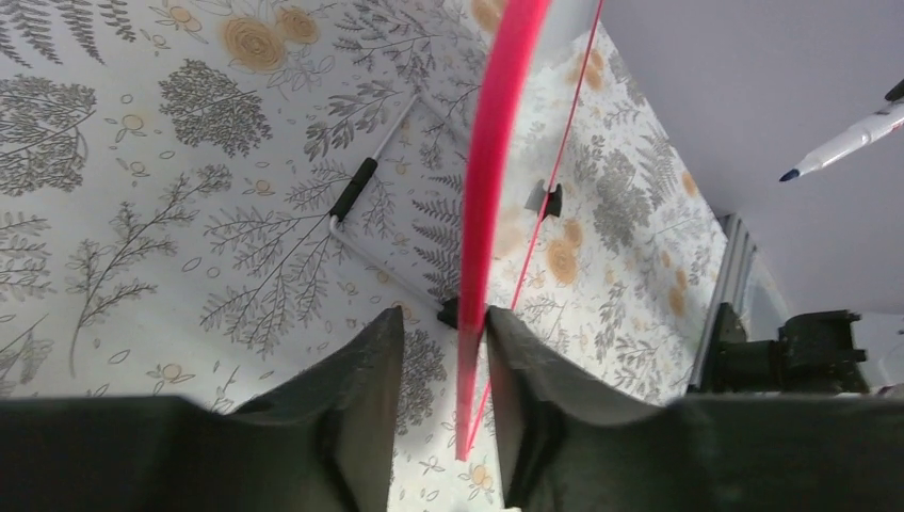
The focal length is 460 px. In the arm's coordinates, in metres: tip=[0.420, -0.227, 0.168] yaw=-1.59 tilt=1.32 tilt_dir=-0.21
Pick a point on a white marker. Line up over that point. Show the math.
White marker: pixel (823, 157)
Spot straight below the gripper: (289, 371)
Error right in the picture ≈ 0.124 m
Error up in the picture ≈ 0.068 m
Picture right, in the arm's axes = (cos(yaw), sin(yaw)) = (cos(-1.59), sin(-1.59)) = (-0.019, -1.000)
Picture up, in the arm's axes = (-sin(yaw), cos(yaw)) = (1.000, -0.019)
Move = error right × picture right + error up × picture up = 0.124 × (-0.019, -1.000) + 0.068 × (1.000, -0.019) = (0.066, -0.125) m
Goal = tip + move = (0.420, -0.227) + (0.066, -0.125) = (0.486, -0.352) m
Distance to move = √(0.066² + (-0.125)²) = 0.141 m
Already lined up (within 0.02 m)? 0.141 ≥ 0.02, so no
